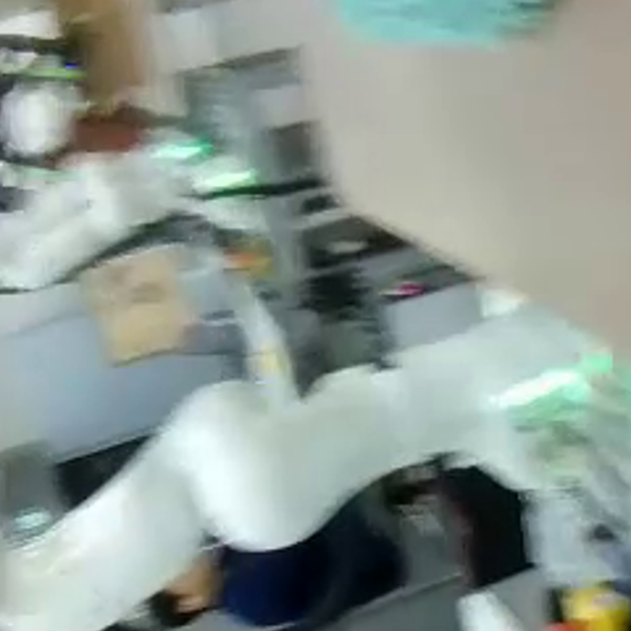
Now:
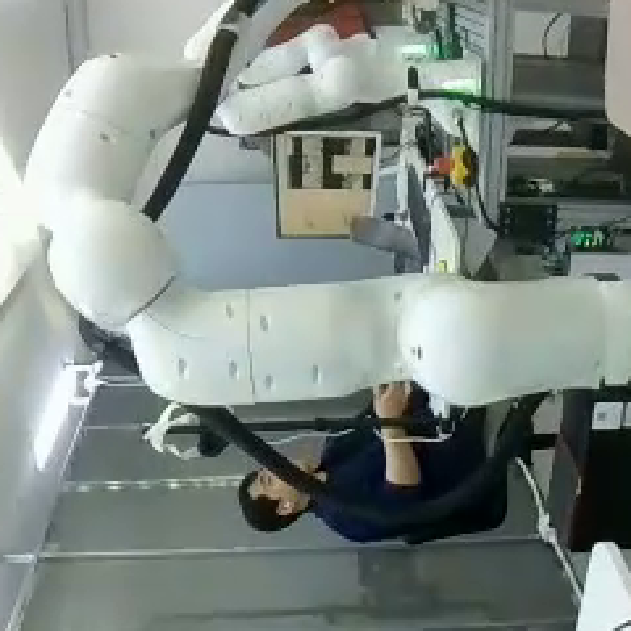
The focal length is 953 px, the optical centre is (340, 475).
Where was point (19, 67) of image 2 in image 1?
out of view
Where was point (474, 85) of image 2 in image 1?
[243, 176]
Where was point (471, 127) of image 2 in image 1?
[257, 214]
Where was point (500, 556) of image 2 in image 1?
[425, 604]
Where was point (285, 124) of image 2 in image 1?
[80, 265]
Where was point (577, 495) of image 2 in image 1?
[465, 533]
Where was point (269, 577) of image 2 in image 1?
out of view
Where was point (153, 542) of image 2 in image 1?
out of view
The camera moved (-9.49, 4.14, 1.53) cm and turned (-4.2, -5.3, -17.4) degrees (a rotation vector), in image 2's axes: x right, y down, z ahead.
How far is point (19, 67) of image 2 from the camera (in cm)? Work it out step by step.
Match in image 1: out of view, so can't triangulate
Estimated depth ≈ 425.2 cm
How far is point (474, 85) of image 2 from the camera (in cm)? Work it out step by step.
Match in image 1: (243, 176)
Lens distortion: too large to triangulate
Estimated depth ≈ 220.3 cm
